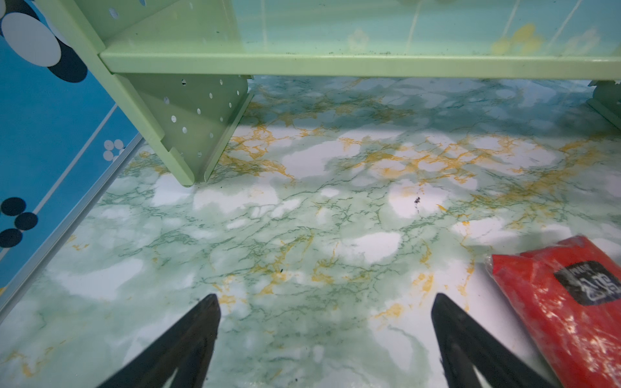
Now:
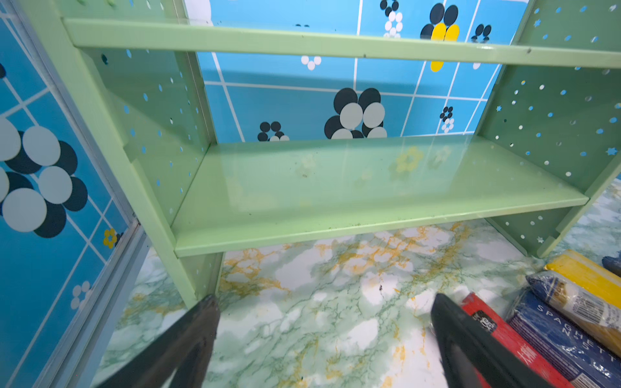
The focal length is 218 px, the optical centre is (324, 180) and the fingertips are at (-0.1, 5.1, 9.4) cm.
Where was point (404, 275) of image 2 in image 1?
[459, 193]
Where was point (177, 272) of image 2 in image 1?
[120, 99]
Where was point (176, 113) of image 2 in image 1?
out of view
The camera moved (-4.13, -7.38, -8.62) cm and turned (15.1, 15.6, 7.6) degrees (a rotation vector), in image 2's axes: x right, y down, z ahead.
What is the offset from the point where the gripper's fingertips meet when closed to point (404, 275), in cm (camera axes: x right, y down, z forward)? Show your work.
Match in image 1: (459, 193)
Lens distortion: small, but non-square pixels can throw off triangulation
Depth ≈ 32.1 cm
Right of the camera ≈ 11.8 cm
Down from the camera ≈ 13.2 cm
From the fingertips = (right, down, depth) - fingertips = (11.8, 13.2, 32.1) - (-0.1, 5.1, 9.4) = (11.9, 8.1, 22.7) cm
Between the fingers? no
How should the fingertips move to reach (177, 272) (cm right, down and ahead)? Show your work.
Match in image 1: (120, 99)
Lens distortion: small
Without the rotation = (120, 99) rotated by (-15.1, -15.6, -7.6) degrees = (-24, 182)
Parallax in x = -24 - 177 = -201 px
Pixels from centre = -24 - 324 = -348 px
Depth = (focal length * move right - pixels from centre * move ahead) / parallax = (218 * (-4.13) - (-348) * (-8.62)) / (-201) = (-900.34 - 2999.76) / (-201) = -3900.1 / (-201) = 19.4 cm
Right of the camera ≈ -13.2 cm
Down from the camera ≈ 7.7 cm
From the fingertips = (right, down, depth) - fingertips = (-13.2, 7.7, 19.4) - (-0.1, 5.1, 9.4) = (-13.1, 2.6, 10.0) cm
Between the fingers? no
